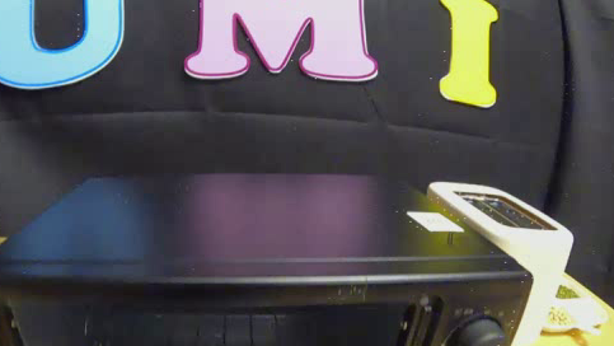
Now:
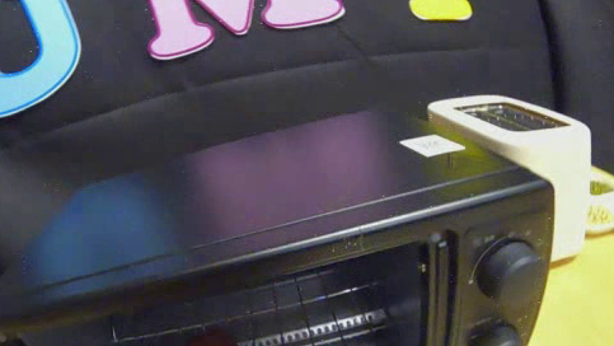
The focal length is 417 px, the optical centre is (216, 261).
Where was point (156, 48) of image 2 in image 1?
[192, 65]
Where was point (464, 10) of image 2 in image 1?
[489, 98]
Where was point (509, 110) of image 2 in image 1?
[504, 204]
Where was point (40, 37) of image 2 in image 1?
[87, 22]
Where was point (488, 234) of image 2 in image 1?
[468, 308]
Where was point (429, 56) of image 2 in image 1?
[441, 135]
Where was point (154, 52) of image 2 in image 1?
[188, 68]
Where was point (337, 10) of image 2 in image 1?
[371, 72]
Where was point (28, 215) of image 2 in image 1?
[15, 191]
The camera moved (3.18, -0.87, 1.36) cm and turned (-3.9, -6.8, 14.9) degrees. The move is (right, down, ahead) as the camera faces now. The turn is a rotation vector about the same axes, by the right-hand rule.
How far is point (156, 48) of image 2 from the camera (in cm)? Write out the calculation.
In image 1: (192, 65)
Lens distortion: too large to triangulate
Estimated depth ≈ 62.5 cm
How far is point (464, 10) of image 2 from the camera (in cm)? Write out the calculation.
In image 1: (489, 98)
Lens distortion: too large to triangulate
Estimated depth ≈ 58.3 cm
